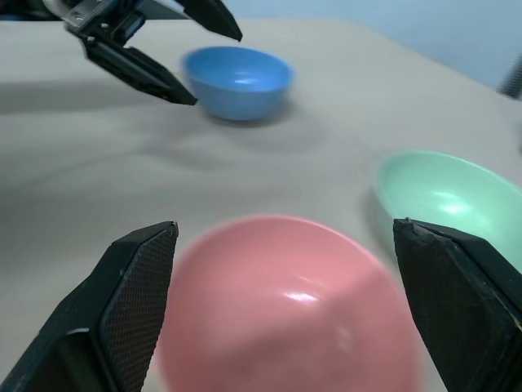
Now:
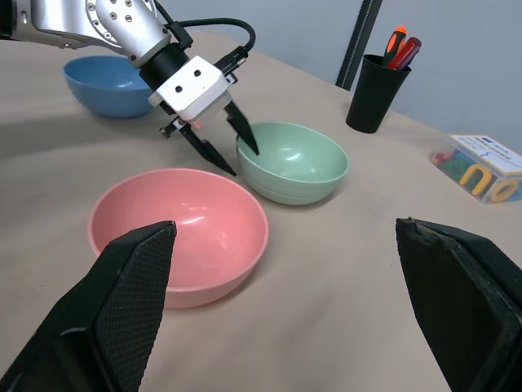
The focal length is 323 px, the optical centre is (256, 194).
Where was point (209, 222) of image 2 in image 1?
[318, 299]
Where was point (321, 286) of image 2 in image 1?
out of view
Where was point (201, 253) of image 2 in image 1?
[304, 346]
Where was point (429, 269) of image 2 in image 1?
on the gripper
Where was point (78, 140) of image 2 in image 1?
[183, 146]
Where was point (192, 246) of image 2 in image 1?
[292, 329]
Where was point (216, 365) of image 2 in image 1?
out of view
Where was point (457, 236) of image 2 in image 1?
on the gripper
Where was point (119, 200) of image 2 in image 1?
[206, 257]
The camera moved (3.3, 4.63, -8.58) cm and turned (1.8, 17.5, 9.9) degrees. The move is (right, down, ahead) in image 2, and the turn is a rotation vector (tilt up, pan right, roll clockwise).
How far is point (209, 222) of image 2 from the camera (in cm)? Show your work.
Match in image 1: (318, 299)
Lens distortion: small
Without the rotation = (318, 299) rotated by (-1.8, -17.5, -9.9) degrees = (237, 304)
Parallax in y = 304 − 222 = 82 px
Pixels from centre = 304 − 194 = 110 px
Depth = (focal length × move down − pixels from centre × move ahead) ÷ parallax = (323 × 4.63 − 110 × (-8.58)) ÷ 82 = (1495.49 − (-943.8)) ÷ 82 = 2439.29 ÷ 82 = 29.7 cm
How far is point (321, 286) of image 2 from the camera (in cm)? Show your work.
Match in image 1: out of view, so can't triangulate
Depth ≈ 28.2 cm
